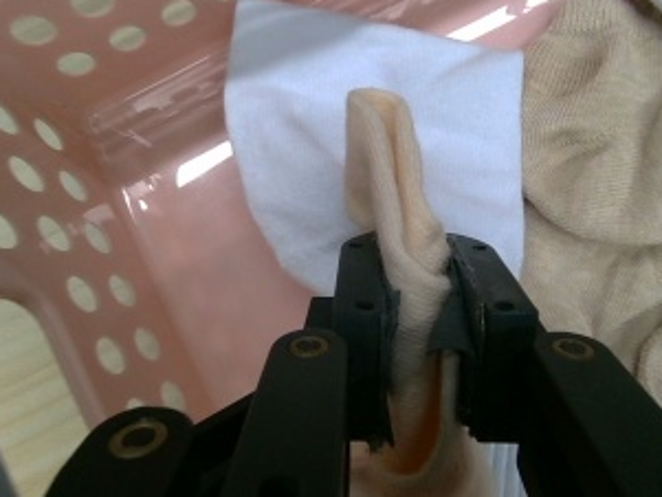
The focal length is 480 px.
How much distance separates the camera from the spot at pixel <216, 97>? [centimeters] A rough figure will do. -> 15
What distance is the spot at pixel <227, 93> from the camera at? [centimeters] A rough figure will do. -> 13
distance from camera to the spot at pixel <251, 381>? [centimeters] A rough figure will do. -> 14
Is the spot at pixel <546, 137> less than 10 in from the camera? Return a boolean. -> true
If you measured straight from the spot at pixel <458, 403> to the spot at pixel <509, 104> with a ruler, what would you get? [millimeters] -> 84
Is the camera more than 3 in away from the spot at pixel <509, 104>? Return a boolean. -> true
